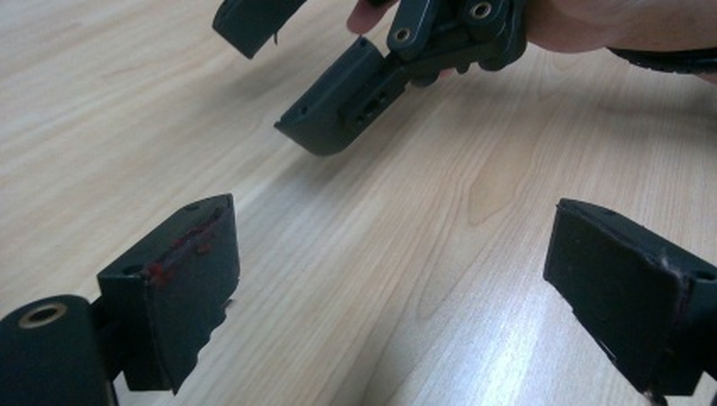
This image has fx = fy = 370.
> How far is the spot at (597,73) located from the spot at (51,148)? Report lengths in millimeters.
361 millimeters or so.
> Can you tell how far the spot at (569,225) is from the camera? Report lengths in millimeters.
Looks like 87 millimeters.
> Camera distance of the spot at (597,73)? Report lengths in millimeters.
The camera is 281 millimeters from the spot at (597,73).
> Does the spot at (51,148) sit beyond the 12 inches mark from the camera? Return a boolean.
false
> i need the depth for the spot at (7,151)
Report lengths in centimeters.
Roughly 18.0 centimeters from the viewpoint.
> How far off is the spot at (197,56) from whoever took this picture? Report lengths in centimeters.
The depth is 23.8 centimeters.
